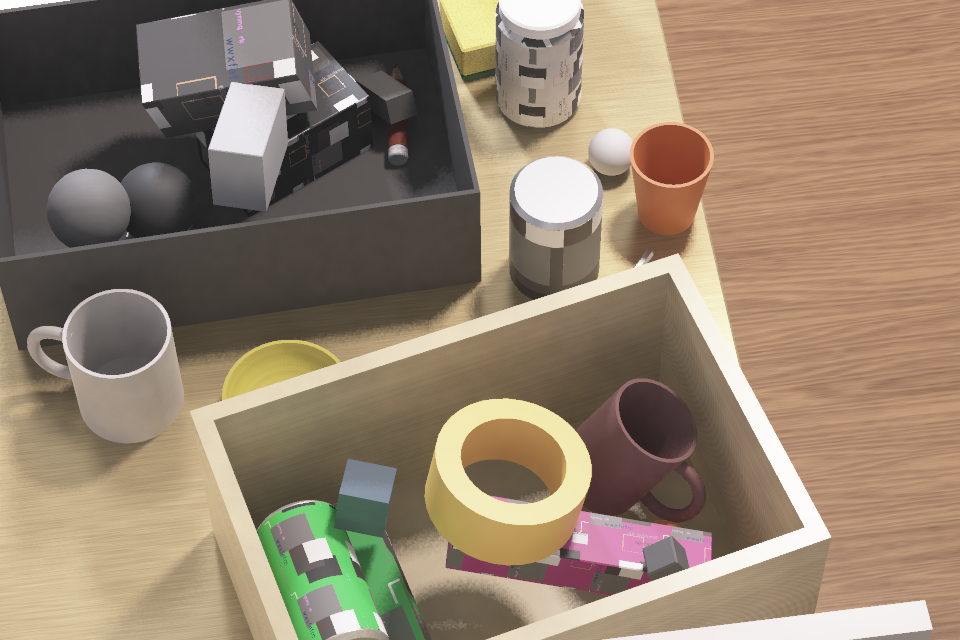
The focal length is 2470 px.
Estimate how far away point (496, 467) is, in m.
1.925
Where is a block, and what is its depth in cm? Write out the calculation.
Location: (388, 97)
Edges: (370, 105), (406, 87)
Size in the image = √((406 − 370)² + (105 − 87)²) = 40 px
Real size ≈ 3.5 cm
Distance = focal length × real size / size in the image = 2470 × 3.5 / 40 = 216.1 cm
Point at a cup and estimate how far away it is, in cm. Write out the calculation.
Location: (670, 175)
Edges: (672, 122), (672, 234)
Size in the image = 234 − 122 = 112 px
Real size ≈ 9.3 cm
Distance = focal length × real size / size in the image = 2470 × 9.3 / 112 = 205.1 cm
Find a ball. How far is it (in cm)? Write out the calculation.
Location: (610, 151)
Edges: (608, 174), (611, 128)
Size in the image = √((611 − 608)² + (174 − 128)²) = 46 px
Real size ≈ 3.8 cm
Distance = focal length × real size / size in the image = 2470 × 3.8 / 46 = 204.0 cm
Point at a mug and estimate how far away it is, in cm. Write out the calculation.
Location: (118, 348)
Edges: (80, 303), (157, 434)
Size in the image = √((157 − 80)² + (434 − 303)²) = 152 px
Real size ≈ 12.0 cm
Distance = focal length × real size / size in the image = 2470 × 12.0 / 152 = 195.0 cm
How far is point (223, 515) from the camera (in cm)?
175.9
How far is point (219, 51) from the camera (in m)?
1.979
